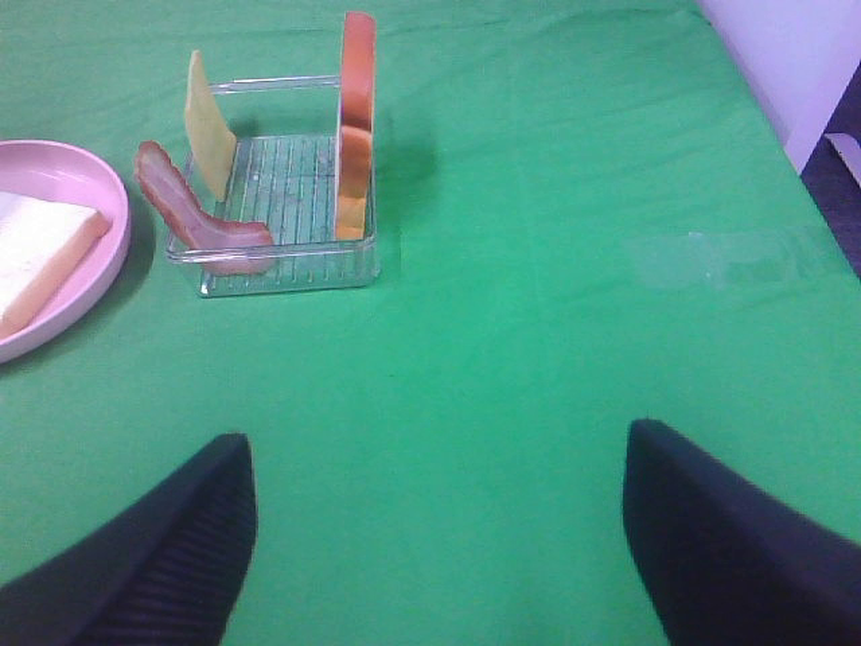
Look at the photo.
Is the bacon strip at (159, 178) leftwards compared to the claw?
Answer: Yes.
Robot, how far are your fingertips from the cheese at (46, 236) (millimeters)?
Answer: The cheese at (46, 236) is 436 mm away.
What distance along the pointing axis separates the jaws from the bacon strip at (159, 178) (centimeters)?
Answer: Estimated 32.2 cm.
